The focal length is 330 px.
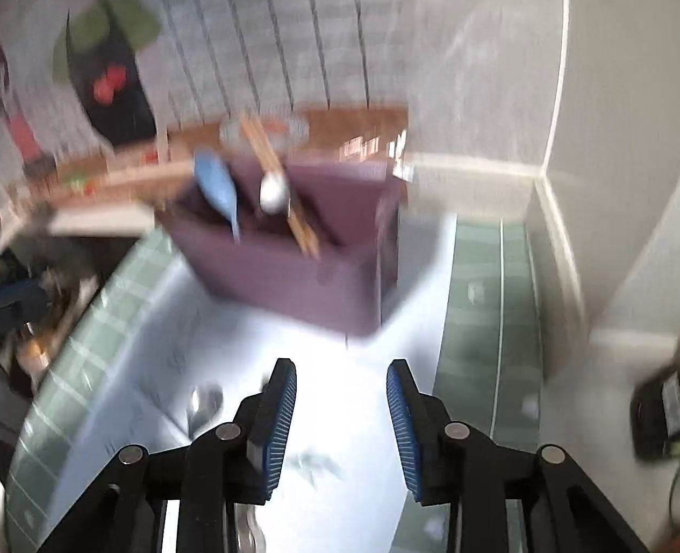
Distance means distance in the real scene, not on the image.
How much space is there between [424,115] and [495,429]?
283mm

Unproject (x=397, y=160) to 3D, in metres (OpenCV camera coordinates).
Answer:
(0.061, -0.124, 0.334)

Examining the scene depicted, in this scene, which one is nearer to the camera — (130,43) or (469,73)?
(469,73)

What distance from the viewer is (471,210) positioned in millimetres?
337

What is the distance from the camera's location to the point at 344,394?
23.7cm

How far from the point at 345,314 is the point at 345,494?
5.05 inches

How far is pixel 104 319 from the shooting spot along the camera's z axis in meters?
0.305

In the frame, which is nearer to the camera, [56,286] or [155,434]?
[155,434]

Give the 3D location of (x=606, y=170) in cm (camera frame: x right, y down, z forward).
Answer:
(17.7, -7.2, 16.0)

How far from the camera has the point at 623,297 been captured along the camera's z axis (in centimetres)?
14.4

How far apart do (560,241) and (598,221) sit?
0.193ft

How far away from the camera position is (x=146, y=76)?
308 millimetres

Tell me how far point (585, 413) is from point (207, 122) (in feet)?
1.603

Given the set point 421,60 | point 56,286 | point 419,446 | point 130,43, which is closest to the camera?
point 419,446

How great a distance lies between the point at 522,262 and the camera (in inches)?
10.85

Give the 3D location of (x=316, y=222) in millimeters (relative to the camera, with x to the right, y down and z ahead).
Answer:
(-19, -45, 276)

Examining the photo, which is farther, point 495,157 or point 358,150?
point 358,150

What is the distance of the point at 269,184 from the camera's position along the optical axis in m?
0.227

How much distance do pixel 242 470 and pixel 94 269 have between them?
0.449m

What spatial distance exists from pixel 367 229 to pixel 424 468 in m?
0.210

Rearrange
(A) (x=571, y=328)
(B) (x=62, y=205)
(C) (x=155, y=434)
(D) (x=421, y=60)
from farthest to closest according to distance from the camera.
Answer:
(B) (x=62, y=205) > (D) (x=421, y=60) > (C) (x=155, y=434) > (A) (x=571, y=328)

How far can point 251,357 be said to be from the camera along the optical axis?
10.54 inches

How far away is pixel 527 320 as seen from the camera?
24.1 centimetres
